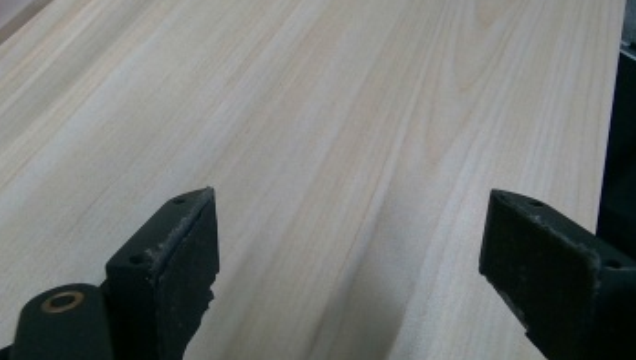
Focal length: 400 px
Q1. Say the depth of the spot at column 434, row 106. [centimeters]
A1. 16.3 cm

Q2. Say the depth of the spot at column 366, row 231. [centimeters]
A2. 13.6 cm

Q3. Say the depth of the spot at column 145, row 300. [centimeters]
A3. 6.5 cm

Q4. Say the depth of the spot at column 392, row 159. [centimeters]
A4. 14.9 cm

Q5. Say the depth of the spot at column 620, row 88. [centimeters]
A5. 27.9 cm

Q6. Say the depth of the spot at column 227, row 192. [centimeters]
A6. 13.3 cm

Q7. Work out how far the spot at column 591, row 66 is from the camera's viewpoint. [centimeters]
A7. 18.9 cm

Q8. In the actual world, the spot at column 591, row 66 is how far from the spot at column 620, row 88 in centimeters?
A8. 12.2 cm

